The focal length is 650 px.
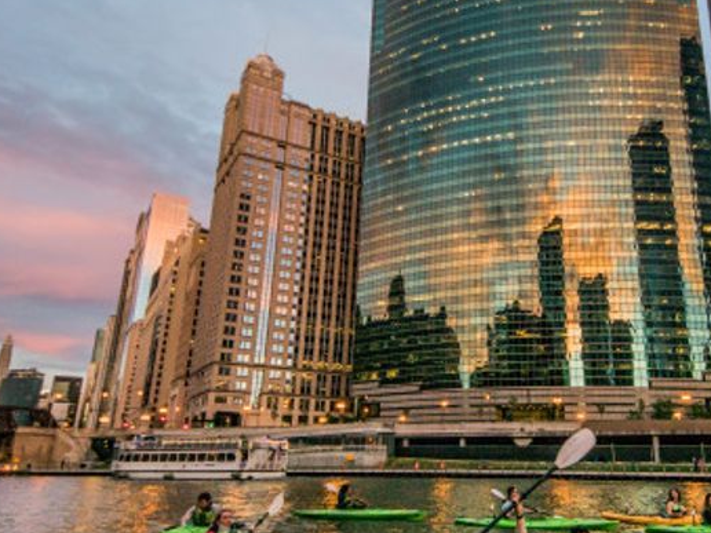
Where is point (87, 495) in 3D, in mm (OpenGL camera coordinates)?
(-20292, -19059, -60401)

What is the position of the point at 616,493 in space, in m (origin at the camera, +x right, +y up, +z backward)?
(20.04, -17.54, -45.58)

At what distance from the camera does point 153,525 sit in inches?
1414

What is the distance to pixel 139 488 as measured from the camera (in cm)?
7132

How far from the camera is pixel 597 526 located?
88.2ft

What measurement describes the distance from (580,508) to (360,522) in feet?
43.3

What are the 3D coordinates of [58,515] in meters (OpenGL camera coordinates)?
(-15.43, -14.19, -41.67)

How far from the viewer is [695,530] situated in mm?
22007

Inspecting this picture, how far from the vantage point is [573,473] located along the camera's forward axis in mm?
63382

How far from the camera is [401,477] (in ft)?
257

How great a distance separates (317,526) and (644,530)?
15013 millimetres

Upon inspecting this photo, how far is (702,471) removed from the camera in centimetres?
5410

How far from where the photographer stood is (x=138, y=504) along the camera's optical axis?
49.1 m

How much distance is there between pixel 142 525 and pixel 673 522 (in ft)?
84.6

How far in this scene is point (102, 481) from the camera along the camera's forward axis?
86.1 metres
